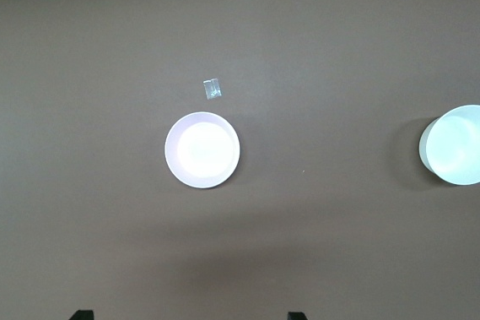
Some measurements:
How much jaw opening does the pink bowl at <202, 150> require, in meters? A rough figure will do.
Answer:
Close to 0.12 meters.
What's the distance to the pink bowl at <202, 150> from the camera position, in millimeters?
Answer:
It's about 552 millimeters away.
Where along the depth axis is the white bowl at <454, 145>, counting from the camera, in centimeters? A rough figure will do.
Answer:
It's about 53 centimeters away.
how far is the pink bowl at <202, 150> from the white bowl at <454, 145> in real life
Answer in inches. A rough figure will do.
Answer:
Best guess: 16 inches.
